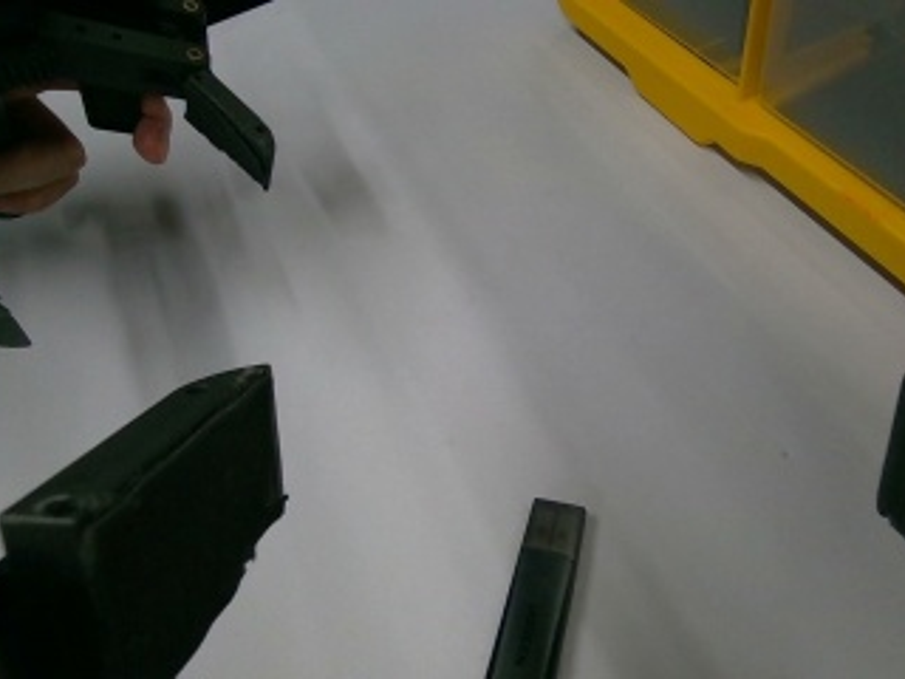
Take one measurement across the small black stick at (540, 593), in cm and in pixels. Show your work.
Physical size ≈ 1.6 cm
Edge pixels: (511, 586), (569, 600)
Apparent size = √((569 − 511)² + (600 − 586)²) = 60 px
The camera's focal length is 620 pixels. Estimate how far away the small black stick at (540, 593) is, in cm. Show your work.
Depth = focal length × physical size ÷ apparent size = 620 × 1.6 ÷ 60 = 16.5 cm
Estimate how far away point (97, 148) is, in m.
0.341
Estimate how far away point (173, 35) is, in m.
0.223
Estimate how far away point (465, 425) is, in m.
0.209
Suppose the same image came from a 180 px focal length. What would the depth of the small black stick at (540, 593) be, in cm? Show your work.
Depth = focal length × physical size ÷ apparent size = 180 × 1.6 ÷ 60 = 4.8 cm
